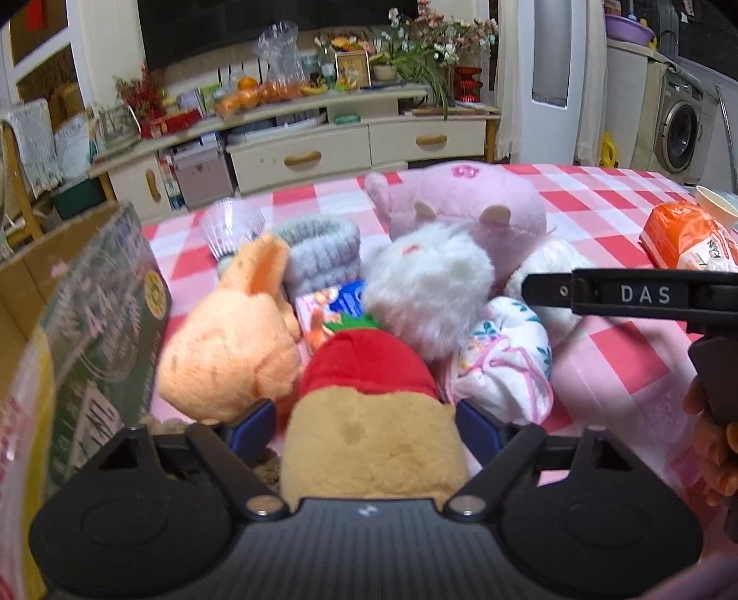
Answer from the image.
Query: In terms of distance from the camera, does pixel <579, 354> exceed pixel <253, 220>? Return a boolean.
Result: false
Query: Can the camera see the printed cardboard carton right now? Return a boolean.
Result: true
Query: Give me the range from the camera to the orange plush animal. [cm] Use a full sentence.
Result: Looking through the camera, the orange plush animal is about 13.3 cm away.
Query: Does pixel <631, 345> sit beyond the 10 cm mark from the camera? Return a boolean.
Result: true
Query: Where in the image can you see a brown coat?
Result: I can't see the brown coat here.
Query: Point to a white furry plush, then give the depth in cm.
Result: <429, 291>, 13.6 cm
